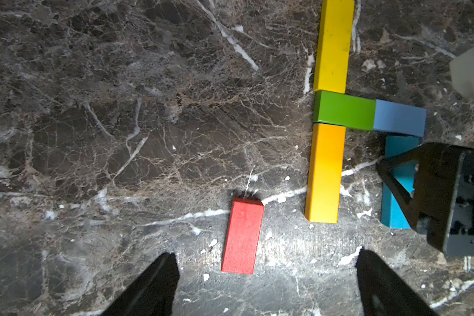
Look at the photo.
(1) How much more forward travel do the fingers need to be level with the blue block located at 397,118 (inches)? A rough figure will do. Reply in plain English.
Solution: In the gripper's forward direction, the gap from the tips to the blue block located at 397,118 measures 6 in.
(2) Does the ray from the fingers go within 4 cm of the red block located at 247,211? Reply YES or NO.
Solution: NO
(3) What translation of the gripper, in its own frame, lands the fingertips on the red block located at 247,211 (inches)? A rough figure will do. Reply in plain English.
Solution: The hand-frame displacement from the fingertips to the red block located at 247,211 is 1 in to the left, 3 in down and 4 in forward.
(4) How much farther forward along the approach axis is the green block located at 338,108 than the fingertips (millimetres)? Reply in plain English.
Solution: The forward offset of the green block located at 338,108 from the gripper's fingertips along the gripper's pointing direction is 151 mm.
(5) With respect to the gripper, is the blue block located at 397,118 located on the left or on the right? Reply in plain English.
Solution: To grasp the blue block located at 397,118, the jaws have to slide right.
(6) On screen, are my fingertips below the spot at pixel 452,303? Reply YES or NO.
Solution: NO.
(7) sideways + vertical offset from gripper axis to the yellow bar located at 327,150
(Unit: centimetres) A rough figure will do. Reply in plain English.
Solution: The sideways and vertical offset from the gripper's axis to the yellow bar located at 327,150 is 6 cm to the right and 3 cm down.
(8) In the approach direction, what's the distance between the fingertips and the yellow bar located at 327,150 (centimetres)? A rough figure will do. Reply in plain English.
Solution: The remaining forward travel before the fingers are even with the yellow bar located at 327,150 is 13 cm.
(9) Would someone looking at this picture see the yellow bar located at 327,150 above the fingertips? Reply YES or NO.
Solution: YES.
